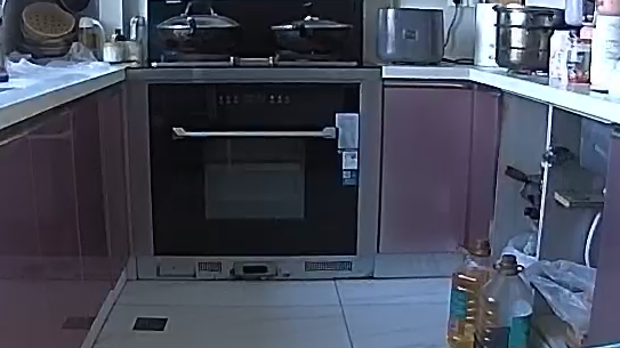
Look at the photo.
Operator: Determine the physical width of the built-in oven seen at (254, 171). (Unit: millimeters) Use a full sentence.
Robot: For the built-in oven seen at (254, 171), the width is 901 millimeters.
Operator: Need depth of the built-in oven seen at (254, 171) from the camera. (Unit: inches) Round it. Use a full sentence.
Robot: Seen from the camera, the built-in oven seen at (254, 171) lies at a depth of 101 inches.
